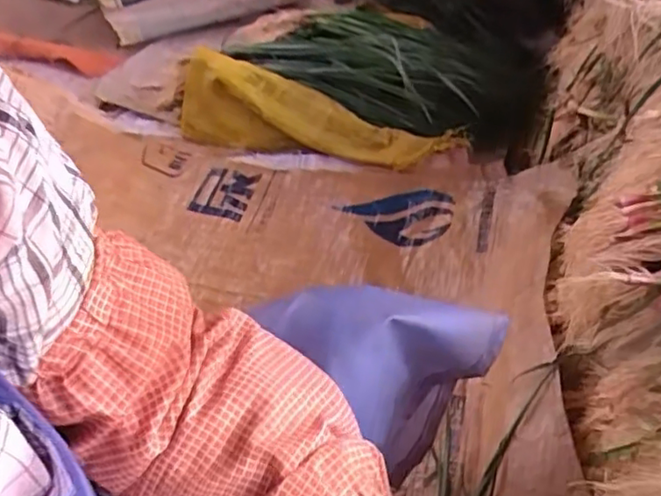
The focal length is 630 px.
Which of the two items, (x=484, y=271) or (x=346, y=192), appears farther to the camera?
(x=346, y=192)

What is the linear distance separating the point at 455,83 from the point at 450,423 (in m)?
0.688

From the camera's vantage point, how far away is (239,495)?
32.8 cm

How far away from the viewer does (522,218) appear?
0.932 metres

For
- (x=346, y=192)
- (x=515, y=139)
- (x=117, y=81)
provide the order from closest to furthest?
1. (x=346, y=192)
2. (x=515, y=139)
3. (x=117, y=81)

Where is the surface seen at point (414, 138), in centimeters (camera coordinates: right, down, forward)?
(15.4, -20.2, 115.9)

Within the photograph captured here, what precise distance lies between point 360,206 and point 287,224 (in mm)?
128

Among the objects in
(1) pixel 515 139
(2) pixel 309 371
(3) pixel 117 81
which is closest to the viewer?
(2) pixel 309 371

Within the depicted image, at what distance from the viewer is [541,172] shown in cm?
98.7

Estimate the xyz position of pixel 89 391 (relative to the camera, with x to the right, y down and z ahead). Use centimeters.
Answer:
(-11.4, 6.8, 29.9)

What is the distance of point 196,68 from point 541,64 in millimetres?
706

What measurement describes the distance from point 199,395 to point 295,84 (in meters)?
0.946

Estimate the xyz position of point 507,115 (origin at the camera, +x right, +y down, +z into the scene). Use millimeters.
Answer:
(346, -260, 1235)

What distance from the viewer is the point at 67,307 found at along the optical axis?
27.2 cm

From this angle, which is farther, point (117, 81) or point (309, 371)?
point (117, 81)

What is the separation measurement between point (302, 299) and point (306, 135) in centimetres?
79.1

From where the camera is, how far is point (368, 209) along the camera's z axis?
3.522 feet

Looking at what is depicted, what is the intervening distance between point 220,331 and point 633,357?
464 mm

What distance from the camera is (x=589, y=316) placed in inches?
27.05

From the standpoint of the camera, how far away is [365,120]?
1.197 metres

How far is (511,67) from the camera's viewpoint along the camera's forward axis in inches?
53.70

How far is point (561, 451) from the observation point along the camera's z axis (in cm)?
65.0
